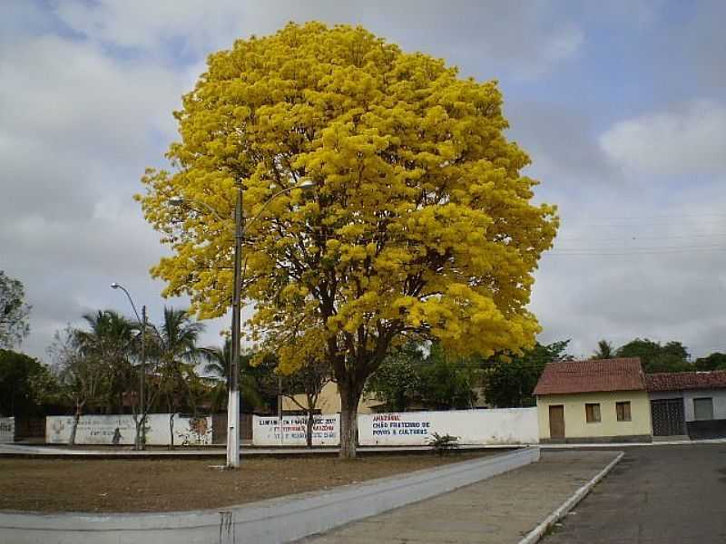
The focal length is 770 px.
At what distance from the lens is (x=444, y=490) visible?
15.5 meters

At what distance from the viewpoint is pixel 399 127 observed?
20.1 metres

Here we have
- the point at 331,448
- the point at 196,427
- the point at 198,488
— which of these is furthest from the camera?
the point at 196,427

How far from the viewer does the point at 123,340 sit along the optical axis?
149 ft

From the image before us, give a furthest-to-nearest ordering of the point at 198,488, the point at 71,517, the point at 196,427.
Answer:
the point at 196,427
the point at 198,488
the point at 71,517

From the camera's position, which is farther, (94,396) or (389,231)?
(94,396)

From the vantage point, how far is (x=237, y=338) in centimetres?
1745

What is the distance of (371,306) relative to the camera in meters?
19.5

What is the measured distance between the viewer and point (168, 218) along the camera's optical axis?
22.0 meters

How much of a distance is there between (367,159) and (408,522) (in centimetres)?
990

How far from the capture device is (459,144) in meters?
20.5

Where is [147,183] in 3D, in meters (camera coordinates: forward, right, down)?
(22.77, -6.40, -2.63)

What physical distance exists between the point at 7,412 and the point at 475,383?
37.8 metres

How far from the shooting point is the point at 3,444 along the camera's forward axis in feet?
131

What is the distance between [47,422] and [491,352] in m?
42.6

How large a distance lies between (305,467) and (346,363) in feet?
21.5

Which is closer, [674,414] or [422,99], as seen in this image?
[422,99]

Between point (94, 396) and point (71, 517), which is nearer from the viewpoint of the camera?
point (71, 517)

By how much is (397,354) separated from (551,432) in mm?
10374

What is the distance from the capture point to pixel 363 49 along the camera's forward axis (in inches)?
858

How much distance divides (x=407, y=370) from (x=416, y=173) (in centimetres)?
3240

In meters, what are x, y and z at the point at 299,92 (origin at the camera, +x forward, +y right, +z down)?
(21.09, -1.76, -4.95)

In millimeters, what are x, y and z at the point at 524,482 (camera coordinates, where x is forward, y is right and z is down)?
(17703, 3739, 4870)
